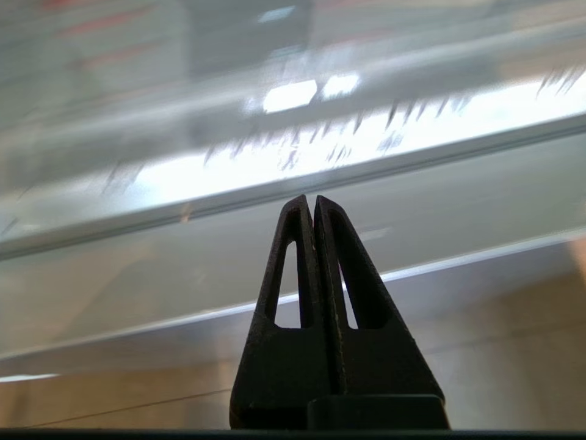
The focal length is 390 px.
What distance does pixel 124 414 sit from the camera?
3.076 ft

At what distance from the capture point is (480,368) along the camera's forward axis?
889 mm

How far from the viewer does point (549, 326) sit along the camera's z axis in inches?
35.65

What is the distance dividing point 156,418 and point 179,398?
0.073 m

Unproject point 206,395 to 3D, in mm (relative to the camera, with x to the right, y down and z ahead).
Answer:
(-209, 418, 928)

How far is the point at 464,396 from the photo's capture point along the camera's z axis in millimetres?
874

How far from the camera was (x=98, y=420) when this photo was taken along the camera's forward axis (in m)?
0.937

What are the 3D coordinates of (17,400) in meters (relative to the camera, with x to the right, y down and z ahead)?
(-0.705, 0.461, 0.967)

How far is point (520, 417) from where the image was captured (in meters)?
0.853

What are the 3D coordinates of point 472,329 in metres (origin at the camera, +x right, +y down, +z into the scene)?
(0.412, 0.253, 0.916)

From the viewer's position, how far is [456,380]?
885mm

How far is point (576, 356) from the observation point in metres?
0.881

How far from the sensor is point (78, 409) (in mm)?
951
